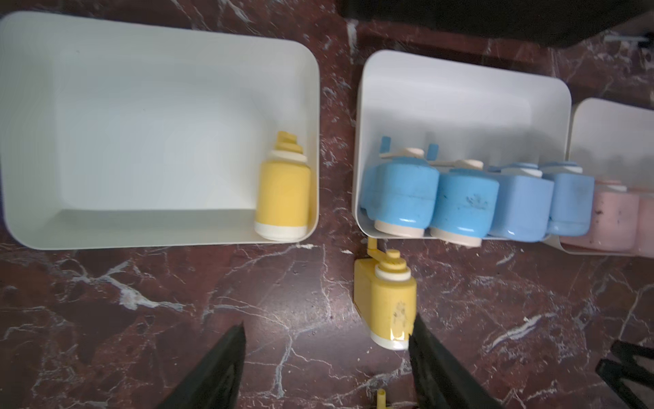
Does reaching the loose yellow sharpener located at (x=387, y=301) mean moving the hand left or right? Answer in a sentence. -> Horizontally, the loose yellow sharpener located at (x=387, y=301) is offset from the gripper to the right.
Let me know the depth of the loose yellow sharpener located at (x=387, y=301). Answer in a sentence. -> The loose yellow sharpener located at (x=387, y=301) has a depth from the camera of 22 cm.
